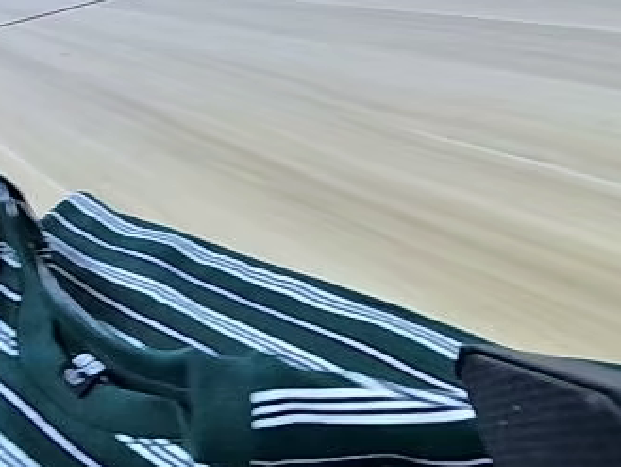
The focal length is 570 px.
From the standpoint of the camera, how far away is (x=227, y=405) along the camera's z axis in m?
0.176

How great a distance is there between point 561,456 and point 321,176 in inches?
10.71

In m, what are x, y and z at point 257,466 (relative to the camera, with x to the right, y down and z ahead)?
(-0.016, 0.071, 0.169)

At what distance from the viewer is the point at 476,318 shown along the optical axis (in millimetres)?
234

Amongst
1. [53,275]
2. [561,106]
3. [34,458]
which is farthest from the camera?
[561,106]

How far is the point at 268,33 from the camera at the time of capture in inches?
22.96

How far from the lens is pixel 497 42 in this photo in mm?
495

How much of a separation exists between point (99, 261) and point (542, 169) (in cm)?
23.5

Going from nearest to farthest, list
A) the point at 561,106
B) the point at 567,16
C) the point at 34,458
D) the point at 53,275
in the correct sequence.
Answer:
1. the point at 34,458
2. the point at 53,275
3. the point at 561,106
4. the point at 567,16

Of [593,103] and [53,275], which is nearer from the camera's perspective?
[53,275]

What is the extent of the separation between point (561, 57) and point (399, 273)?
27.8 cm

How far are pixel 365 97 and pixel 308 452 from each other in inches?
12.30

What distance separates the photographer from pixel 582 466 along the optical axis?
0.235ft

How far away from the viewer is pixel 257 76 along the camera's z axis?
19.21 inches

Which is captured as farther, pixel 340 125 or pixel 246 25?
pixel 246 25

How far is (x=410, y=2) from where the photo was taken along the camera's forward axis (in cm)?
59.7

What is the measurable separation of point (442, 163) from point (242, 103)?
169mm

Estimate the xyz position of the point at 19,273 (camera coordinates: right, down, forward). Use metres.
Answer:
(-0.133, 0.017, 0.246)

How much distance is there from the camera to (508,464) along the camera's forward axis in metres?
0.087

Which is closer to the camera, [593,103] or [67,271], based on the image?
[67,271]

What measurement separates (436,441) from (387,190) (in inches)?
6.97

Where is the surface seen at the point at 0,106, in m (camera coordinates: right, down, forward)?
(-0.270, -0.112, 0.480)

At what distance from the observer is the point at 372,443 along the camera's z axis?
0.167 metres
